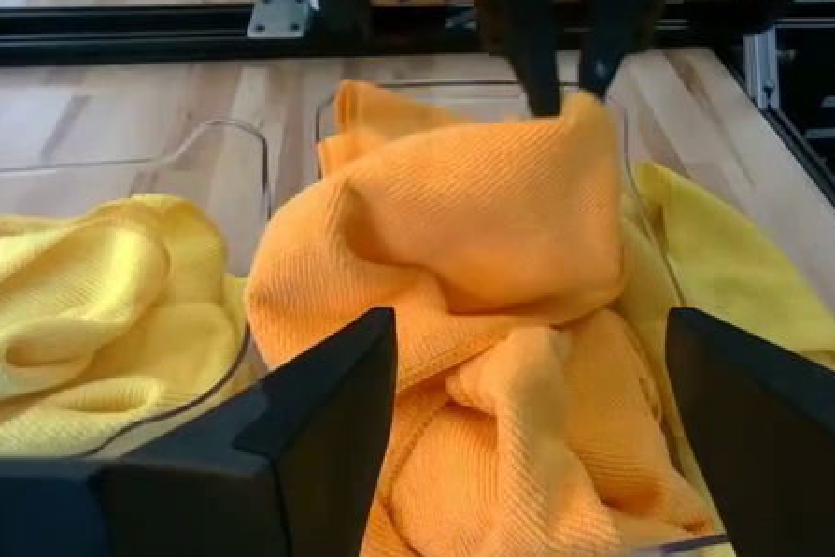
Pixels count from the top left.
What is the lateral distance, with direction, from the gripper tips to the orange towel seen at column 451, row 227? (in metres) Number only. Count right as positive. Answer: -0.021
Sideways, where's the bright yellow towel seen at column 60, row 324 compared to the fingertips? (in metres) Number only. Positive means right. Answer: -0.158
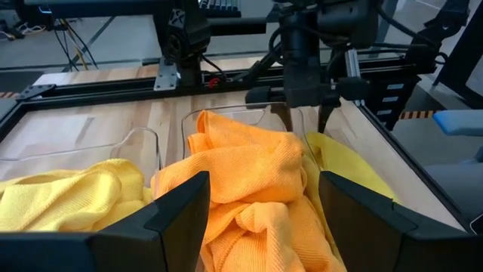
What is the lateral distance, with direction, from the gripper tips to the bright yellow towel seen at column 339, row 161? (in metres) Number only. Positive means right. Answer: 0.138
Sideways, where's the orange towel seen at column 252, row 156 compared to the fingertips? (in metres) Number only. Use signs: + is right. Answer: -0.001
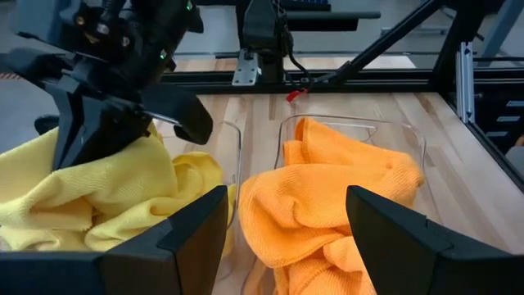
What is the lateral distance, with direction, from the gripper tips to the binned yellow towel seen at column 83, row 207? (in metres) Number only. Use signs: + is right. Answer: -0.167
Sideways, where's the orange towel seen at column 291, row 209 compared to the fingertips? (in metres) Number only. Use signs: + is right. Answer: 0.014
